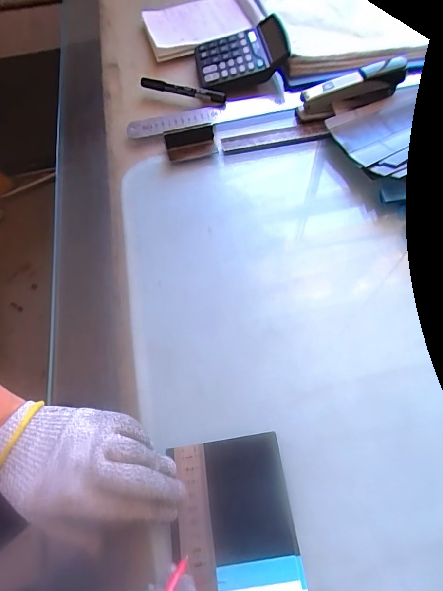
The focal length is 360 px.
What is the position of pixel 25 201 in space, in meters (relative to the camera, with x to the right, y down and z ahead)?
(-0.873, -0.419, 1.589)

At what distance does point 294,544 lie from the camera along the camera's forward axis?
0.958ft

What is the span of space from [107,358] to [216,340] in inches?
4.78

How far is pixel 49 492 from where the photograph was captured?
278 mm

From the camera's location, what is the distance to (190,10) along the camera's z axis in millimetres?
767

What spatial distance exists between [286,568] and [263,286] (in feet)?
0.88

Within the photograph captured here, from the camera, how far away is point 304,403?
1.172 ft

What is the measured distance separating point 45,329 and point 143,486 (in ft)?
3.81

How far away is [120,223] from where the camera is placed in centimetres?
45.8

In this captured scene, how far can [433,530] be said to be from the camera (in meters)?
0.30

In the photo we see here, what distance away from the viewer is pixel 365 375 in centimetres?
37.3

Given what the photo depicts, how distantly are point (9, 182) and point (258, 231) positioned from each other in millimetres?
1569

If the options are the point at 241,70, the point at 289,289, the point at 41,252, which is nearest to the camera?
the point at 289,289

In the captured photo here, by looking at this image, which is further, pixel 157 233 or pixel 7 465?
pixel 157 233

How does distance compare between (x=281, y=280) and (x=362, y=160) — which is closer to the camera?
(x=281, y=280)

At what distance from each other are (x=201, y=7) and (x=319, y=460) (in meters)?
0.92

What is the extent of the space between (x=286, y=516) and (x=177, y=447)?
11.1 centimetres

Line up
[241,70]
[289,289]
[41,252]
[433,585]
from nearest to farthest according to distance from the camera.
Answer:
[433,585] → [289,289] → [241,70] → [41,252]

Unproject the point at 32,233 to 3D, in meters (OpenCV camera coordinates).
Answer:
(-0.794, -0.261, 1.505)

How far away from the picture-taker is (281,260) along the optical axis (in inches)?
17.41

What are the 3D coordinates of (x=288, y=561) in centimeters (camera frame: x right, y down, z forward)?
(5.4, 21.3, 28.6)

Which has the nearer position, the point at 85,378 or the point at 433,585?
the point at 433,585

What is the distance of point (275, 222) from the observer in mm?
473
